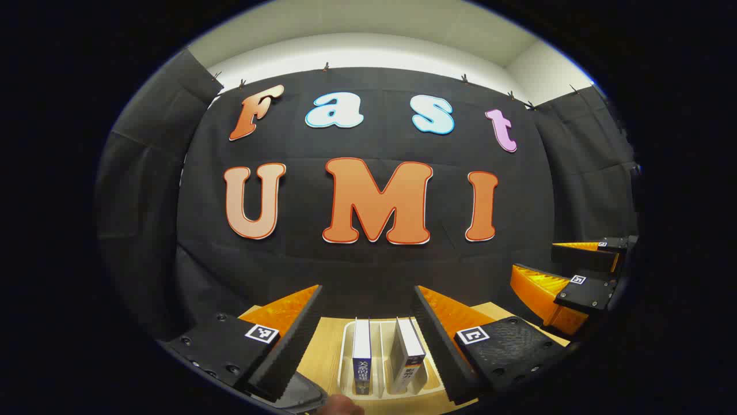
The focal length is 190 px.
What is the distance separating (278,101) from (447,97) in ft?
2.717

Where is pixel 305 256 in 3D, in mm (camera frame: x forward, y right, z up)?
(642, -232, -189)

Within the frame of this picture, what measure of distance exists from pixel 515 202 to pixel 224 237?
1.382m

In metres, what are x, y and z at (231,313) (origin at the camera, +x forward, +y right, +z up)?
(0.612, -0.709, -0.600)

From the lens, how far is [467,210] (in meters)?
0.669

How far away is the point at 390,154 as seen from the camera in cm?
66.7

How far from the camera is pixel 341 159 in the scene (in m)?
0.649

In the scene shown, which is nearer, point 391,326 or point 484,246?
point 391,326

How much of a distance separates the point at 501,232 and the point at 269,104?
4.263ft

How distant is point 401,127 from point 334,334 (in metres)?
0.959

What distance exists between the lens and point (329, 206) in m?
0.648

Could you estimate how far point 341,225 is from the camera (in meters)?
0.642

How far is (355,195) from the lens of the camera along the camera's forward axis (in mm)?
646

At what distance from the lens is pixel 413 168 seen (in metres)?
0.662

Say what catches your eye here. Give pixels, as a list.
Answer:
- light wooden table (328, 351)
- dark-spined book (361, 360)
- white-spined book (407, 360)

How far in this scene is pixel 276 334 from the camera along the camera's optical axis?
61 mm

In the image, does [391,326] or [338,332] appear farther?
[338,332]
